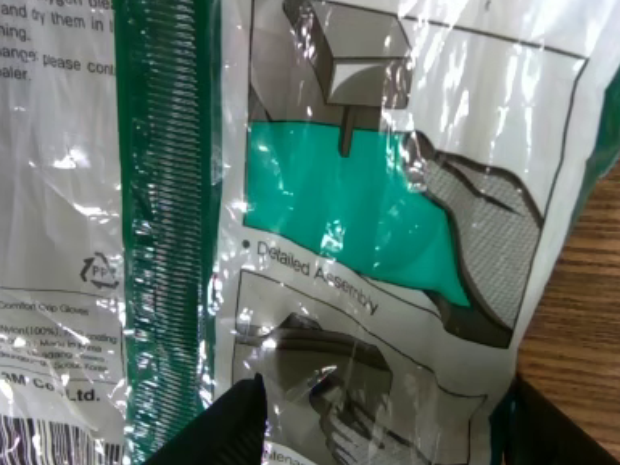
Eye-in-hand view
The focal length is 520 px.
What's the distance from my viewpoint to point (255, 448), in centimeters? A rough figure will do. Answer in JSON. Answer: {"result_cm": 9}
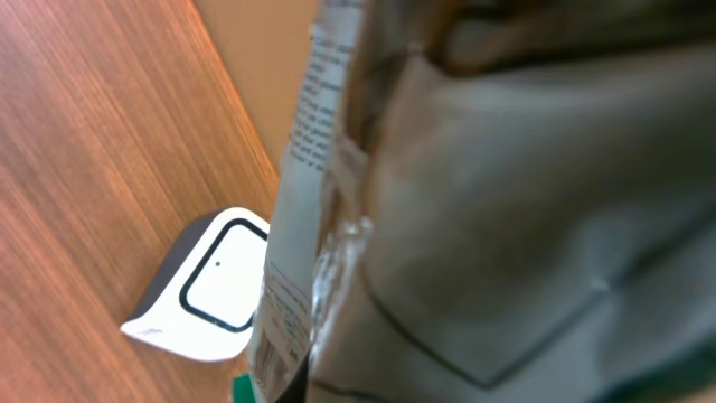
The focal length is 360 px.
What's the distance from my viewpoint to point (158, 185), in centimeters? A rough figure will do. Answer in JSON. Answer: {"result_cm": 34}
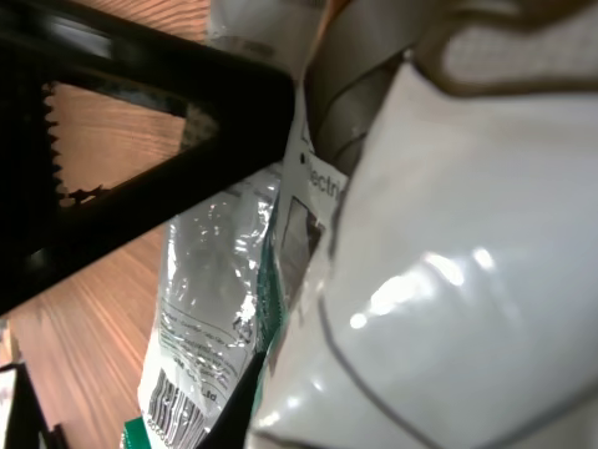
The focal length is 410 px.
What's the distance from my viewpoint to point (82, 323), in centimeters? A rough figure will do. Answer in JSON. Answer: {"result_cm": 31}
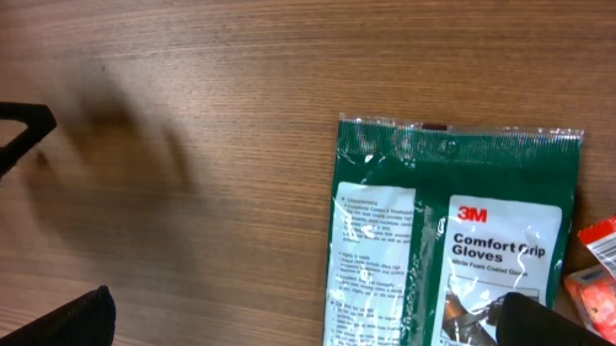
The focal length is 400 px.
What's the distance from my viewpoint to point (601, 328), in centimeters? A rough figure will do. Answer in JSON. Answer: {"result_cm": 21}
